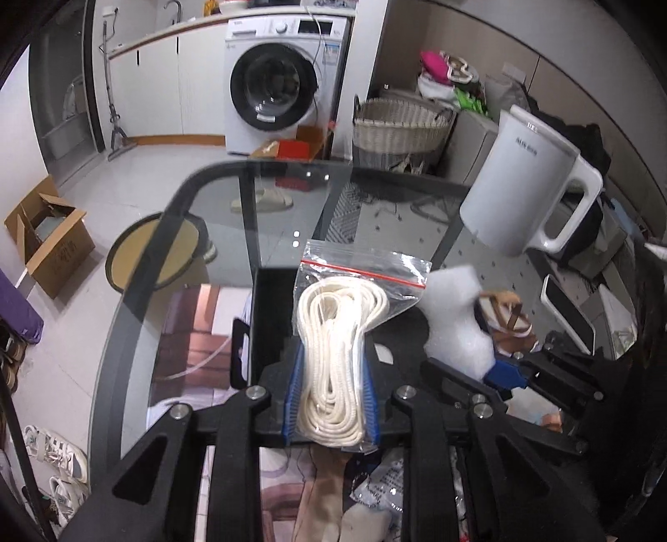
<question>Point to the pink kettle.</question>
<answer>pink kettle not visible</answer>
<question>Point to the white kettle, then give the depth in millimetres.</question>
<answer>[525, 184], 269 millimeters</answer>
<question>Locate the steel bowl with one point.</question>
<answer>not in the image</answer>
